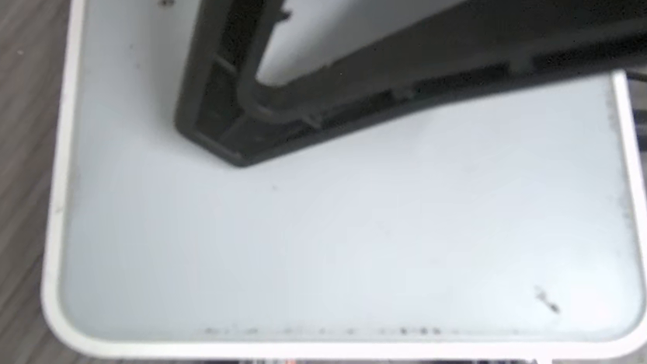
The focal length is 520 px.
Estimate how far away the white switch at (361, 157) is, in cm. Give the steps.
Physical size ≈ 10.9 cm
Endpoints: (57, 152), (638, 163)
Apparent size = √((638 - 57)² + (163 - 152)²) = 581 px
Distance = focal length · physical size / apparent size = 520 · 10.9 / 581 = 9.8 cm
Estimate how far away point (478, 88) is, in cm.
7.4
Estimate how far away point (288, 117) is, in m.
0.084
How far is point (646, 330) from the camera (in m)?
0.092
